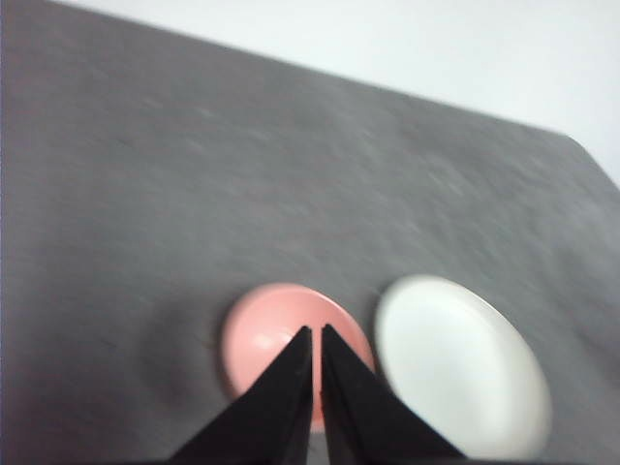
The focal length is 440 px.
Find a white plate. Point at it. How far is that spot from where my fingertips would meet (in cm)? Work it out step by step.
Where the fingertips would meet: at (320, 338), depth ≈ 12.3 cm
White plate: at (457, 362), depth ≈ 47.4 cm
Forward = object depth - fingertip depth = 47.4 - 12.3 = 35.1 cm
Right of the fingertips ≈ 15.0 cm
Down from the fingertips ≈ 11.0 cm
Distance = sqrt(forward^2 + right^2 + down^2) = sqrt(35.1^2 + 15.0^2 + 11.0^2) = 39.7 cm
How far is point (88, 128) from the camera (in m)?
0.48
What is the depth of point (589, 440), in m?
0.49
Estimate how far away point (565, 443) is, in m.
0.47
